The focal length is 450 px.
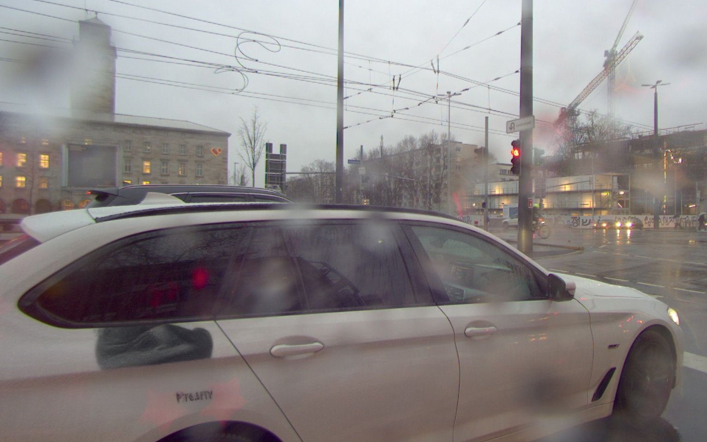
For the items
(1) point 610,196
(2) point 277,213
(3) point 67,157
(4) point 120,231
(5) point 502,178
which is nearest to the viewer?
(4) point 120,231

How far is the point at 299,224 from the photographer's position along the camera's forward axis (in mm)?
2144

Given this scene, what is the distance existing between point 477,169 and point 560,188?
70248 mm

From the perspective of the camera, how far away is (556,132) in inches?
542

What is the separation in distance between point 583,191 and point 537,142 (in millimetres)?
67661

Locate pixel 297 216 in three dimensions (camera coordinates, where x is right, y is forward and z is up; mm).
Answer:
(-262, 2160, 22)

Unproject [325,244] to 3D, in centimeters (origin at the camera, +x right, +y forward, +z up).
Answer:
(-14, 229, -11)

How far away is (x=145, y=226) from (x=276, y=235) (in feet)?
1.76

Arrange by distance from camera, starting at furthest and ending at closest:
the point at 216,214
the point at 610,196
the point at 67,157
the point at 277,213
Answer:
the point at 610,196 > the point at 67,157 > the point at 277,213 > the point at 216,214

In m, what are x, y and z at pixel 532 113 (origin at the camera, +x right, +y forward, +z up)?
(5.63, 13.80, 3.25)

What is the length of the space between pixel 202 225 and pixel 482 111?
14251 millimetres

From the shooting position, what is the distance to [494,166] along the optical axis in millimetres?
14838

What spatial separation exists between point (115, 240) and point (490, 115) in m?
14.4

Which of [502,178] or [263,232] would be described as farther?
[502,178]

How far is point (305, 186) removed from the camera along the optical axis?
2.27 metres

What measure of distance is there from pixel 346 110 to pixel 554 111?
449 inches

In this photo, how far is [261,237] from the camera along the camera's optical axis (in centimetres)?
214

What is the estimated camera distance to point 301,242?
2.21 metres

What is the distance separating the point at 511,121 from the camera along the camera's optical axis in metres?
14.5

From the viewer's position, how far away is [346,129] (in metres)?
23.2

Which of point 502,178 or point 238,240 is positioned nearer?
point 238,240

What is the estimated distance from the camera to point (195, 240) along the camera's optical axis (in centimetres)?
205

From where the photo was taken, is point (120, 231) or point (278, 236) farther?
point (278, 236)
